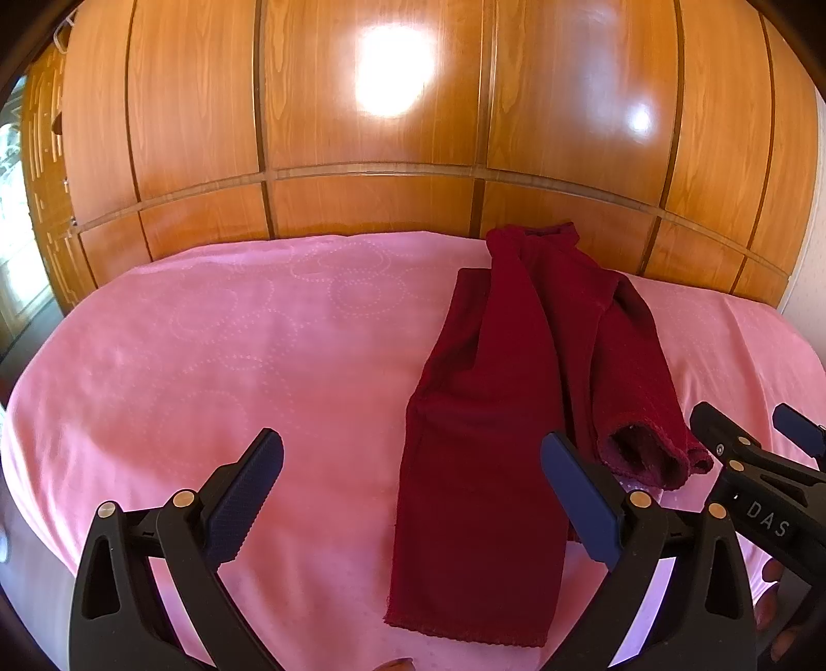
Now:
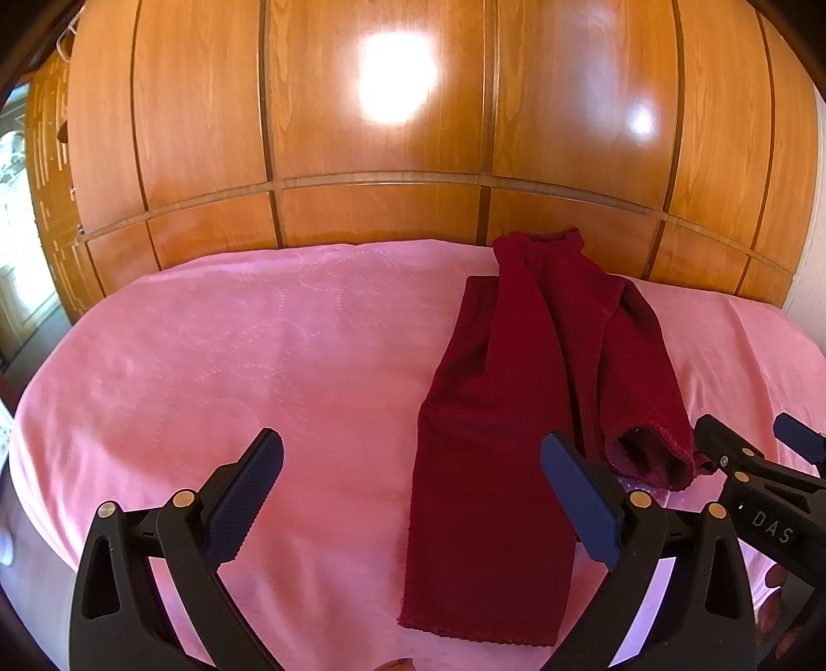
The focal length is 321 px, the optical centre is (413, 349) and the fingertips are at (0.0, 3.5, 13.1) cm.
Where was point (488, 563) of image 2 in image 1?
[478, 561]
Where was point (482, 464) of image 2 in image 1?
[472, 460]
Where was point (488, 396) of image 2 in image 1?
[478, 389]
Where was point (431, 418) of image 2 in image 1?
[420, 412]
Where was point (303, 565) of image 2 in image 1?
[289, 562]
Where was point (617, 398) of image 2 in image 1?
[611, 394]
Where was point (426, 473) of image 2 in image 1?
[415, 467]
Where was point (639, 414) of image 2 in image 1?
[634, 411]
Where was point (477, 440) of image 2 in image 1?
[467, 434]
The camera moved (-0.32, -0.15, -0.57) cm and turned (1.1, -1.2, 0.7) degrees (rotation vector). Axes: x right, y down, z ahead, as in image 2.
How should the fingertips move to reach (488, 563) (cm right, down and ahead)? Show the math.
In image 1: (478, 561)
Lens distortion: too large to triangulate
Depth by eye: about 17.5 cm
Right of the camera: about 5.0 cm
Down from the camera: about 14.3 cm
From the fingertips = (right, down, depth) - fingertips = (5.0, 14.3, 17.5) - (0.0, 3.5, 13.1) = (5.0, 10.8, 4.4) cm
Would closing now pinch that exact spot? no
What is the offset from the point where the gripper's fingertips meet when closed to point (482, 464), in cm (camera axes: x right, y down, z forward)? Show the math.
In image 1: (472, 460)
Lens distortion: small
Corrected for the turn = (472, 460) rotated by (-1.1, 1.2, -0.7) degrees = (481, 467)
Shift in y = 467 - 464 = 3 px, too small to triangulate
Depth by eye: about 23.8 cm
Right of the camera: about 5.4 cm
Down from the camera: about 9.2 cm
From the fingertips = (right, down, depth) - fingertips = (5.4, 9.2, 23.8) - (0.0, 3.5, 13.1) = (5.4, 5.7, 10.7) cm
Would closing now pinch that exact spot? no
